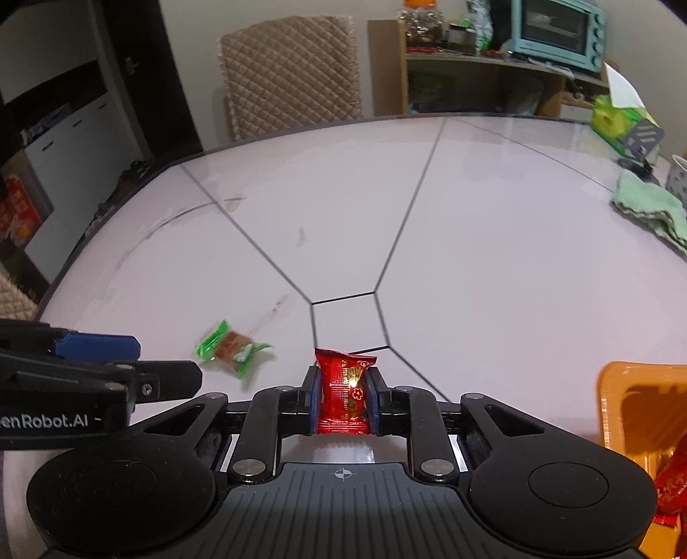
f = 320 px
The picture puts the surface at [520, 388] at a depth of 6.5 in.
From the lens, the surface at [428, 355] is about 7.4 in away.
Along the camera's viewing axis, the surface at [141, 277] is 10.5 in out.
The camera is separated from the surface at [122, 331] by 8.9 in.
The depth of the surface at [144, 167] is 89.3 in.
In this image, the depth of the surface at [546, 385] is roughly 6.4 in.
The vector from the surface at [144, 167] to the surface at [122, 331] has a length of 111.3 in.
